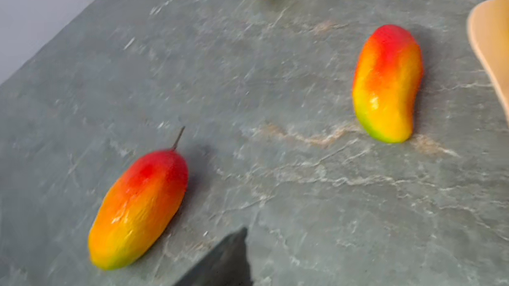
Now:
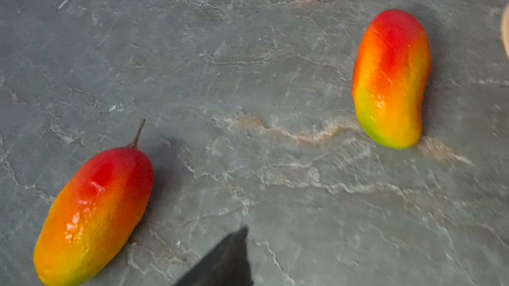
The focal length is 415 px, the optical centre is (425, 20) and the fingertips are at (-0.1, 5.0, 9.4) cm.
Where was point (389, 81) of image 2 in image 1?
[381, 80]
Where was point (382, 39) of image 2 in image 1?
[377, 46]
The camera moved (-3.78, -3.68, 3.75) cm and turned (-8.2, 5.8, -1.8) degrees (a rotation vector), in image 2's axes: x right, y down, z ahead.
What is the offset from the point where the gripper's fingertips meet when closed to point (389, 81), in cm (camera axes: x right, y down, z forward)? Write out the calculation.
In image 1: (381, 80)
Lens distortion: small
Corrected for the turn = (381, 80) rotated by (8.2, -5.8, 1.8) degrees = (338, 19)
Parallax in y = 19 - 81 = -62 px
Pixels from centre = 19 - 20 = -1 px
Depth = (focal length * move down - pixels from centre * move ahead) / parallax = (415 * (-3.68) - (-1) * 3.75) / (-62) = (-1527.2 - (-3.75)) / (-62) = -1523.45 / (-62) = 24.6 cm
Right of the camera: about -2.2 cm
Down from the camera: about 3.4 cm
From the fingertips = (right, down, depth) - fingertips = (-2.2, 3.4, 24.6) - (-0.1, 5.0, 9.4) = (-2.1, -1.6, 15.2) cm
Between the fingers? no
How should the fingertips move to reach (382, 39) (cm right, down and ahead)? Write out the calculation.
In image 1: (377, 46)
Lens distortion: small
Corrected for the turn = (377, 46) rotated by (8.2, -5.8, 1.8) degrees = (334, -16)
Parallax in y = -16 - 39 = -55 px
Pixels from centre = -16 - 20 = -36 px
Depth = (focal length * move down - pixels from centre * move ahead) / parallax = (415 * (-3.68) - (-36) * 3.75) / (-55) = (-1527.2 - (-135)) / (-55) = -1392.2 / (-55) = 25.3 cm
Right of the camera = (x - centre x) * depth / focal length = (382 - 425) * 25.3 / 415 = -2.6 cm
Down from the camera = (y - centre y) * depth / focal length = (39 - 20) * 25.3 / 415 = 1.2 cm
From the fingertips = (right, down, depth) - fingertips = (-2.6, 1.2, 25.3) - (-0.1, 5.0, 9.4) = (-2.5, -3.8, 15.9) cm
Between the fingers? no
